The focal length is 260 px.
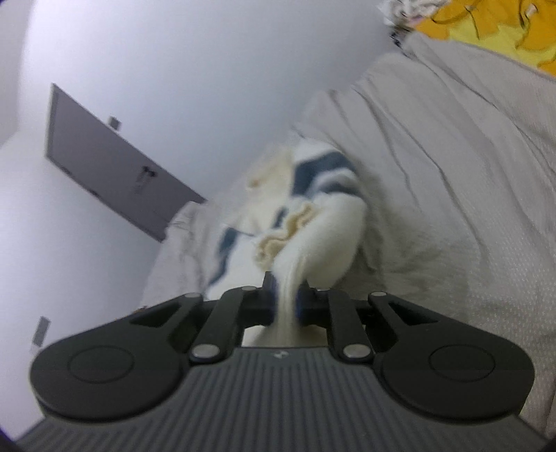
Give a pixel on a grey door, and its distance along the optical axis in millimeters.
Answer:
[115, 163], 1556 millimeters

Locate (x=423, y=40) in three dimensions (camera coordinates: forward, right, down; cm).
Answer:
(38.1, 29.6, -37.4)

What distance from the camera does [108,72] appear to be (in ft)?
3.41

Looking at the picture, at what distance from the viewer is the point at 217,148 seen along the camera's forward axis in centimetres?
137.7

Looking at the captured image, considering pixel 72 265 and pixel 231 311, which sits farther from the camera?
pixel 72 265

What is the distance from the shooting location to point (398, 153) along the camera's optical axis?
1.311ft

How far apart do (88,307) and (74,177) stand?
1118 mm

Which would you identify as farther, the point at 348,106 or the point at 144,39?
the point at 144,39

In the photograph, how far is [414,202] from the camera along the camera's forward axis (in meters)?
0.33

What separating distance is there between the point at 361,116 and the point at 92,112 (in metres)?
1.66

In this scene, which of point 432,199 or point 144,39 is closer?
point 432,199

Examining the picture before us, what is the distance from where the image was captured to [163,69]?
3.419 ft

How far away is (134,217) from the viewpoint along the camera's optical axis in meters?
1.98

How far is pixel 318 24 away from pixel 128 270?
2164 millimetres

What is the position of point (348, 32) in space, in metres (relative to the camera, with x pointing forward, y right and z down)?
(0.841, 0.274, -0.778)

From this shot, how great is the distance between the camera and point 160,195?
1.74 metres

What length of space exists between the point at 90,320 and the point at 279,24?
223.6 centimetres

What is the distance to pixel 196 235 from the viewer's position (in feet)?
3.05
